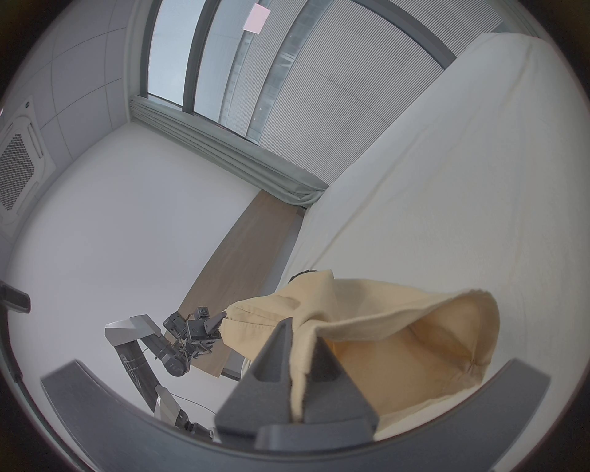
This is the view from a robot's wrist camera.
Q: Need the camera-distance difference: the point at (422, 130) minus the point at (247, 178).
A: -932 millimetres
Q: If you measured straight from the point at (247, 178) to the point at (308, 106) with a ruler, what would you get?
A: 789 millimetres
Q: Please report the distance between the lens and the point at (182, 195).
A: 1127 millimetres
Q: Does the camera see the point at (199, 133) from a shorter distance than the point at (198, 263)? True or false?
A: False
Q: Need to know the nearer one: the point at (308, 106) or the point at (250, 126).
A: The point at (308, 106)
